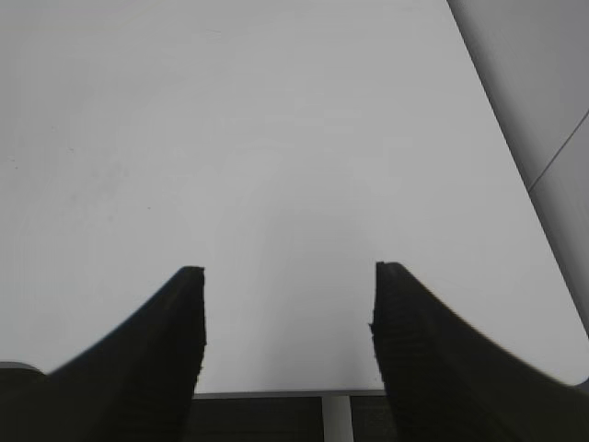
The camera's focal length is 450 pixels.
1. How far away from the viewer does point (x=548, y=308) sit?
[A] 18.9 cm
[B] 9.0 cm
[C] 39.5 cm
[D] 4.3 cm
C
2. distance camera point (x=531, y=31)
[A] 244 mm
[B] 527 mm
B
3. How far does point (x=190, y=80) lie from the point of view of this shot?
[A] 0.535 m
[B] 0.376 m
A
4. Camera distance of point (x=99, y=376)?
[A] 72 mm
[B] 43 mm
A
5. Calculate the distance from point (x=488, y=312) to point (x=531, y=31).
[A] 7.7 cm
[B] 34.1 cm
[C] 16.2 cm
B
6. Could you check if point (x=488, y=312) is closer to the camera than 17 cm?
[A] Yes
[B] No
B
